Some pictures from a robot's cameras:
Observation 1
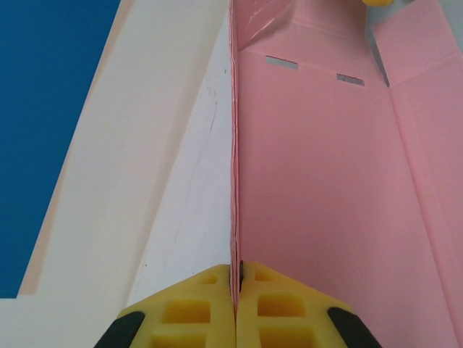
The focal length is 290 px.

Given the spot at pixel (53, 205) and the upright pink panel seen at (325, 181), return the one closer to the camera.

The upright pink panel seen at (325, 181).

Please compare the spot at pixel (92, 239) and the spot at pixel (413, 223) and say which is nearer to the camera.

The spot at pixel (413, 223).

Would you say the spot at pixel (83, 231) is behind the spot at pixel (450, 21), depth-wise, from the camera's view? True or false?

True.

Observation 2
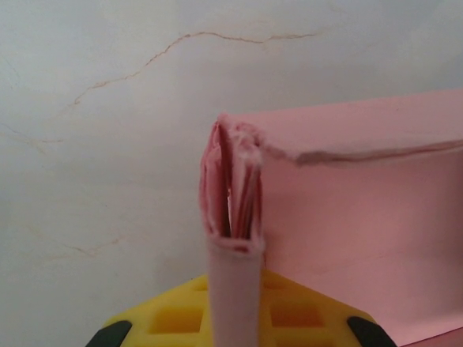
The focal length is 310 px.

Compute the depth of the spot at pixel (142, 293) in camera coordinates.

0.120 metres.

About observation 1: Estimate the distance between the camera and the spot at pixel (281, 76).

0.172 metres.

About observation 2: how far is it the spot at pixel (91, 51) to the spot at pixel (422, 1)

0.191 metres.

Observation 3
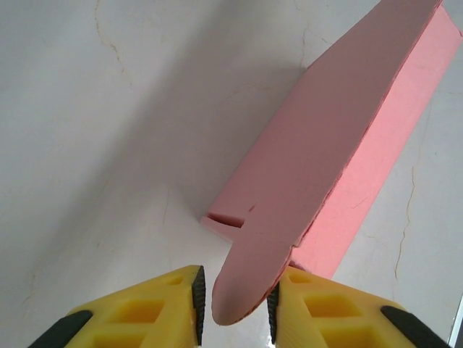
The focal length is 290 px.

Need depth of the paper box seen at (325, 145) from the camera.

0.106 metres.

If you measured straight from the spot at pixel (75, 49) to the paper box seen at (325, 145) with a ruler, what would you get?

0.197 metres.

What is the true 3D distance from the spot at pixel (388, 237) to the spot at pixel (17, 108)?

0.297 metres.

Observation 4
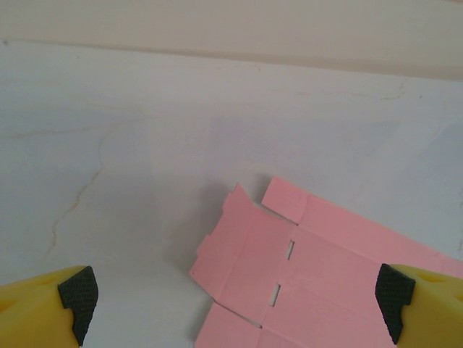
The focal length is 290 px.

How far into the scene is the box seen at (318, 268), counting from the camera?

0.265 metres.

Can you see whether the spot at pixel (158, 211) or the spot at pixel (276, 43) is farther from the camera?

The spot at pixel (276, 43).

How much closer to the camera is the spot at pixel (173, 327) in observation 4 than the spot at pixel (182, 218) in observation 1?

0.115 metres.

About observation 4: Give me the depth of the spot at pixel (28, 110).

0.327 metres.

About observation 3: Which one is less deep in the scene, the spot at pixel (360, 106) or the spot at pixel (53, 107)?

The spot at pixel (360, 106).

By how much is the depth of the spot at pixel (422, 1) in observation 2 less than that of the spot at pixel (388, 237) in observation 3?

0.050 metres.

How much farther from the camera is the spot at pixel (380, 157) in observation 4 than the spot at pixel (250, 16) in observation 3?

0.128 metres.

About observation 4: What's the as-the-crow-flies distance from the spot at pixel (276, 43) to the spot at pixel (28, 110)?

0.349 metres.

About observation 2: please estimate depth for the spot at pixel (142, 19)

0.156 metres.

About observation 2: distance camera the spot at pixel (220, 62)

0.154 metres.

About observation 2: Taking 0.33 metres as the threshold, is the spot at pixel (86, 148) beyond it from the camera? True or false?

False.

